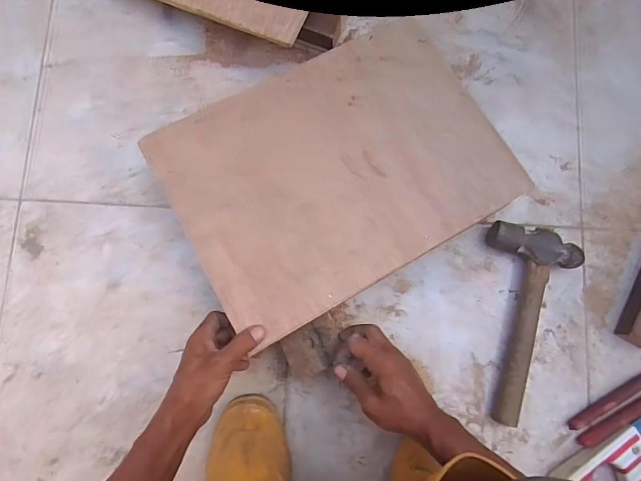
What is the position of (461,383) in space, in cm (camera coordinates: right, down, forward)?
(18.9, 19.2, 53.2)

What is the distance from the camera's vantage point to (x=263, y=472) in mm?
470

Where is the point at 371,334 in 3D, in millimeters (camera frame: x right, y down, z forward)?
(62, 114, 483)

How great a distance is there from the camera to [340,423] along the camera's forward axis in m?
0.527

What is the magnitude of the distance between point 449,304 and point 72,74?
25.46 inches

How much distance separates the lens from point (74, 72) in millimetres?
597

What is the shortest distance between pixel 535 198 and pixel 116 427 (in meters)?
0.658

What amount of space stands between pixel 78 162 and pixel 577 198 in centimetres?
72.2

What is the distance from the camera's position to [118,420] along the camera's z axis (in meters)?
0.532

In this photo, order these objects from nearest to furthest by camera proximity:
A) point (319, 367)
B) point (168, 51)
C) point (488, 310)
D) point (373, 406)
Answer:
1. point (373, 406)
2. point (319, 367)
3. point (488, 310)
4. point (168, 51)

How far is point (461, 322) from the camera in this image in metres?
0.541

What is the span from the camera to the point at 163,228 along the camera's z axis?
0.563m

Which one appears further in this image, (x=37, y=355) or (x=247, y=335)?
(x=37, y=355)

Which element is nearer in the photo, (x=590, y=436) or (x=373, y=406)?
(x=373, y=406)

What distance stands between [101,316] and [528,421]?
1.943 ft

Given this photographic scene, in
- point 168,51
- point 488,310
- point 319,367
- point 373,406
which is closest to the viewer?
point 373,406

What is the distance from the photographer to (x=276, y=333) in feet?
1.438

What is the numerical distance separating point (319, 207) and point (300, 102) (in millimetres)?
140

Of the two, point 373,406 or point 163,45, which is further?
point 163,45

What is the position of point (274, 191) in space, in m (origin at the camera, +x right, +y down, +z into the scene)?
(-0.055, -0.059, 0.476)

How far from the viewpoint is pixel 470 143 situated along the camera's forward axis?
0.497 metres

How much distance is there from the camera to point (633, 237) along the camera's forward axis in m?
0.552

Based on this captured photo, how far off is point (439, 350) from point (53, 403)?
0.525 metres
